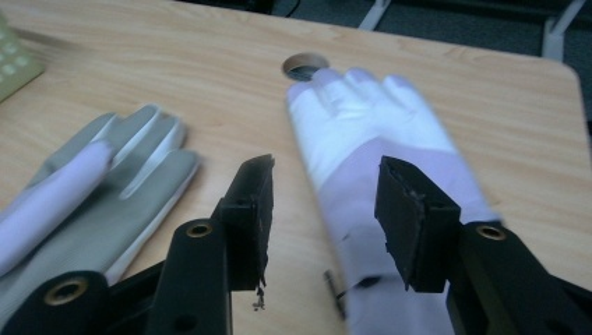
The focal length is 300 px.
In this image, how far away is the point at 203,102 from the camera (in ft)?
0.977

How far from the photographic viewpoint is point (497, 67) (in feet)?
0.993

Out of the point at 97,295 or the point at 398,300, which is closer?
the point at 97,295

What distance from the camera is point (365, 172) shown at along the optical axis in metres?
0.191

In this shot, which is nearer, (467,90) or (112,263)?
(112,263)

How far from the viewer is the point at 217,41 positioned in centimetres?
36.2

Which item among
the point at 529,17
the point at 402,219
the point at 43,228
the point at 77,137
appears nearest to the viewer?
the point at 402,219

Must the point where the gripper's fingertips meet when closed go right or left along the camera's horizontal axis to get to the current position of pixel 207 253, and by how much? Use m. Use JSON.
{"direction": "left", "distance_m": 0.026}

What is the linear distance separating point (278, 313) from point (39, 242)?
15.1 centimetres

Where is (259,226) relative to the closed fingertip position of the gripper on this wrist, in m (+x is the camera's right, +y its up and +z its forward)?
(-0.018, -0.008, -0.038)

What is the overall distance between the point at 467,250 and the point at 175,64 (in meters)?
0.349

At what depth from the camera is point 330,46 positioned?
1.112ft

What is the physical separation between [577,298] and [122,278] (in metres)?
0.227

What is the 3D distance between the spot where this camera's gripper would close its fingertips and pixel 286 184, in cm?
12.4

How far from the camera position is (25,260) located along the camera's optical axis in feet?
0.598

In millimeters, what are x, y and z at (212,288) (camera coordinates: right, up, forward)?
(-14, -21, 51)

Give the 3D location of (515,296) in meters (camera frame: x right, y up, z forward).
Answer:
(0.036, -0.021, 0.049)

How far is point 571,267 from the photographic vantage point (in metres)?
0.188

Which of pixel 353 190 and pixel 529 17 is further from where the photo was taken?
pixel 529 17

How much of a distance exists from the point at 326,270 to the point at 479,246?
0.145 meters

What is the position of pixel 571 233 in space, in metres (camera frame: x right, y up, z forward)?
(0.183, -0.044, 0.200)

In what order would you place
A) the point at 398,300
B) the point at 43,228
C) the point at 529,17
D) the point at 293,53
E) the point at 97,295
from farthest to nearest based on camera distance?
the point at 529,17 → the point at 293,53 → the point at 43,228 → the point at 398,300 → the point at 97,295

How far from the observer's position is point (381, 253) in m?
0.159

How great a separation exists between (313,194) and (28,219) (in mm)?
178

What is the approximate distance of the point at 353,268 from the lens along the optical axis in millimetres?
164

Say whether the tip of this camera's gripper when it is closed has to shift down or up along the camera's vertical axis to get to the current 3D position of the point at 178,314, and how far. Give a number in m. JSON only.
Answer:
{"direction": "down", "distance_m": 0.016}

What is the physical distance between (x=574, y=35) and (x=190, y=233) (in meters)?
1.902
